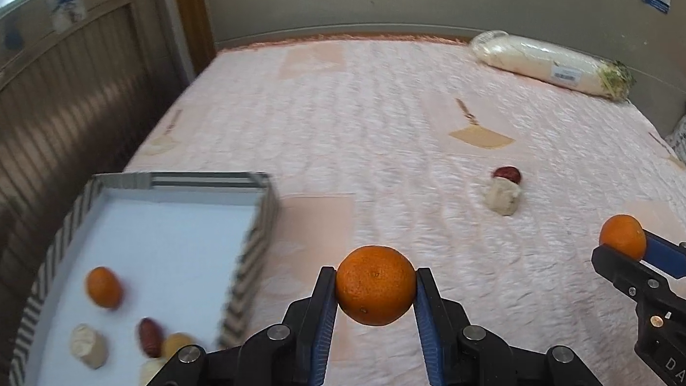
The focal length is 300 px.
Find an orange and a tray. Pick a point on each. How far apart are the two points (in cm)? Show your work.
Orange: pixel (376, 278), depth ≈ 10.5 cm
Tray: pixel (184, 242), depth ≈ 20.9 cm
Difference in the image plane ≈ 15.6 cm
Depth difference = 20.9 - 10.5 = 10.4 cm
Total distance = sqrt(difference in the image plane^2 + depth difference^2) = sqrt(15.6^2 + 10.4^2) = 18.7 cm
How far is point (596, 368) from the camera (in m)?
0.144
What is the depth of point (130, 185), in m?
0.224
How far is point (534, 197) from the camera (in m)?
0.250
